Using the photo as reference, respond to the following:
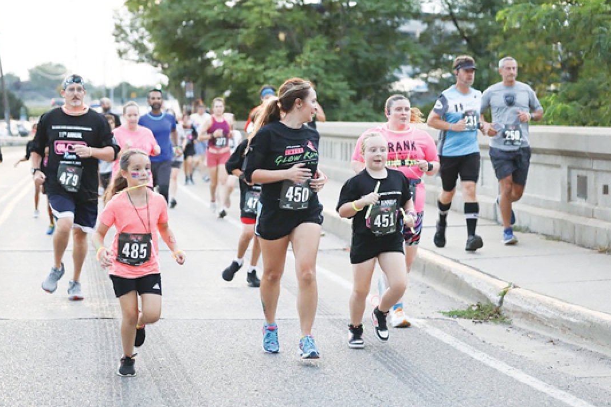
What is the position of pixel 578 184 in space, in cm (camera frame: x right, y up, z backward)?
(307, 22, -1120)

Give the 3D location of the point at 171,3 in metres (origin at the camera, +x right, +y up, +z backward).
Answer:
(-4.71, 7.04, -34.99)

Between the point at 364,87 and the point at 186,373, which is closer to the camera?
the point at 186,373

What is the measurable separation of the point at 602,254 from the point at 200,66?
31339 millimetres

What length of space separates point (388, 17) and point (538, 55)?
10931 mm

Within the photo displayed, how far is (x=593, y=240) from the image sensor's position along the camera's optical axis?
34.8ft

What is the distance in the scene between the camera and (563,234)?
11273 millimetres

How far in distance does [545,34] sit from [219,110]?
6281mm

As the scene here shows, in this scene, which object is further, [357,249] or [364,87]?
[364,87]

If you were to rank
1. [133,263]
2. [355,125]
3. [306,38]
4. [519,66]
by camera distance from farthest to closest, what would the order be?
[306,38], [519,66], [355,125], [133,263]

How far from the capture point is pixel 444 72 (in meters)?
35.0

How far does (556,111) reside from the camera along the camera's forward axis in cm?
1800

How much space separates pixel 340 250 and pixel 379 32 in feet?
76.9

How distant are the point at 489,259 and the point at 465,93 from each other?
1.73m

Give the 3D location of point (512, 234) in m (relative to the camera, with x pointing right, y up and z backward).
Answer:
(2.33, -0.35, -11.17)

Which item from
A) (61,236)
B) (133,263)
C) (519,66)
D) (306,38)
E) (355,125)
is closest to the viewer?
(133,263)

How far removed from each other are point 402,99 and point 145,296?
2.68m

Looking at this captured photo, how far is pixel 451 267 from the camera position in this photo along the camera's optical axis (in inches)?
381

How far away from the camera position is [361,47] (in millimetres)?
33925

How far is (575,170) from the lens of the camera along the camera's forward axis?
11264mm

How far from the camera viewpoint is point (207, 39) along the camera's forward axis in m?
34.9

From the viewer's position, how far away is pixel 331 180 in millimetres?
21919

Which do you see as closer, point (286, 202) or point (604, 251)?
point (286, 202)
